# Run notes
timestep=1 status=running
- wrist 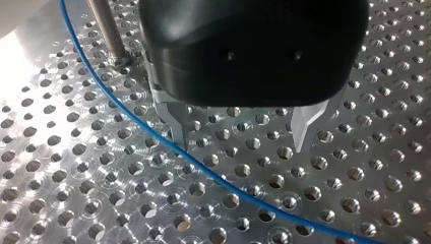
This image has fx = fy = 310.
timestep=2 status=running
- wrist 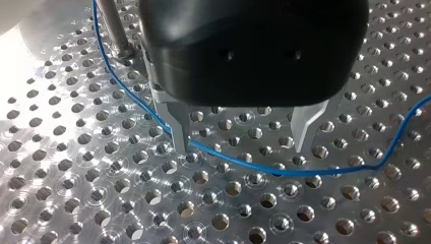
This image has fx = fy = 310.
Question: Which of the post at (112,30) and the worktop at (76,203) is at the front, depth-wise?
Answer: worktop

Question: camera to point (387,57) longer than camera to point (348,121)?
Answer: yes

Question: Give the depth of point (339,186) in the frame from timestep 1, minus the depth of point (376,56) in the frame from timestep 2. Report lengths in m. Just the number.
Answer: -0.056

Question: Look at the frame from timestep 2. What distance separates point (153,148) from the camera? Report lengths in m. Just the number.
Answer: 0.192

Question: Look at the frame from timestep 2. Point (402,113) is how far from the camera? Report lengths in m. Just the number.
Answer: 0.197

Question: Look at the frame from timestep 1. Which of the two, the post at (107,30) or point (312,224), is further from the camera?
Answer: post at (107,30)

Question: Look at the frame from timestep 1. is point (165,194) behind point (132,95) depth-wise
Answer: no

